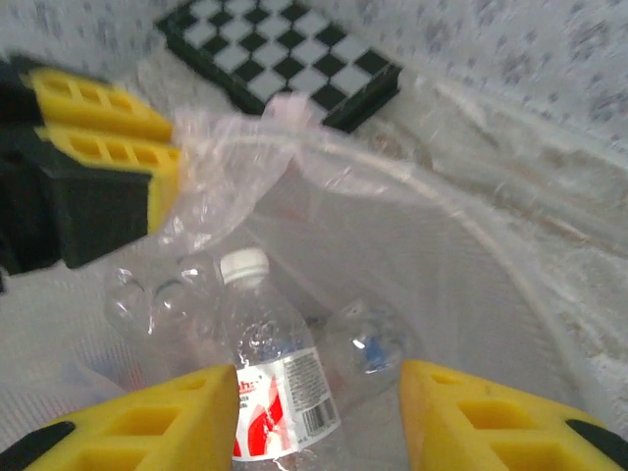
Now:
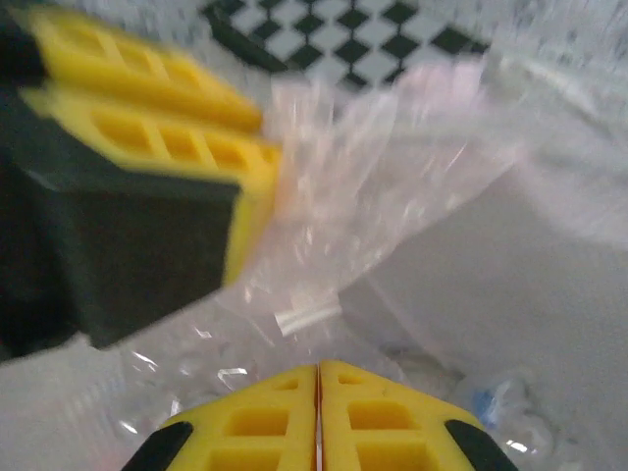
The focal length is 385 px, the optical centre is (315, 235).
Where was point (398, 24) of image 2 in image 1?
[329, 46]
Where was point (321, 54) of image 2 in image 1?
[262, 69]
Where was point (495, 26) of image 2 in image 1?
[413, 51]
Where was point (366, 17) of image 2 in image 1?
[302, 38]
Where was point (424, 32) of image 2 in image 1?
[350, 54]
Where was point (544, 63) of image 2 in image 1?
[450, 83]
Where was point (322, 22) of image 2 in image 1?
[264, 40]
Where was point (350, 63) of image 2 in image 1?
[287, 78]
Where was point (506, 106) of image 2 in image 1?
[417, 119]
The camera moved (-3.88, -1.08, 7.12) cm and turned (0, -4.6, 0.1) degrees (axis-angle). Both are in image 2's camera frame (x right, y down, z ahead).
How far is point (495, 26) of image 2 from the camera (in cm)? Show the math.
Match in image 1: (413, 51)
Lens distortion: small
Without the rotation = (413, 51) rotated by (0, 4.6, -0.1) degrees = (446, 46)
Parallax in x = 446 − 495 = -49 px
Pixels from centre = 446 − 315 = 131 px
Depth = (focal length × move right − pixels from centre × move ahead) / parallax = (385 × (-3.88) − 131 × 7.12) / (-49) = (-1493.8 − 932.72) / (-49) = -2426.52 / (-49) = 49.5 cm
